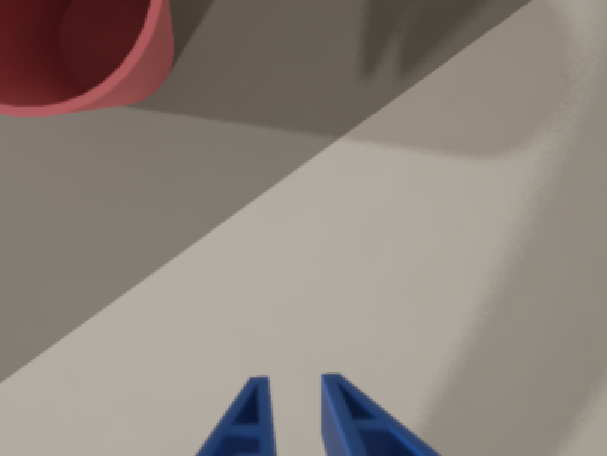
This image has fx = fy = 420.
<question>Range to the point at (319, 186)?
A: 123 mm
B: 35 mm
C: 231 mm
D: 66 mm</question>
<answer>C</answer>
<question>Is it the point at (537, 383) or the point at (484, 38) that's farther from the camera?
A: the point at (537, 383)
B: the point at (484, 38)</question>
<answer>A</answer>
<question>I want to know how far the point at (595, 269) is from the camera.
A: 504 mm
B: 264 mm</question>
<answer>B</answer>
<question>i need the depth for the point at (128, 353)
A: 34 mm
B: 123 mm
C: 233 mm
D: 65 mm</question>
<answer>C</answer>
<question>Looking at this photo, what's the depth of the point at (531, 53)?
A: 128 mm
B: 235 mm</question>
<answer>B</answer>
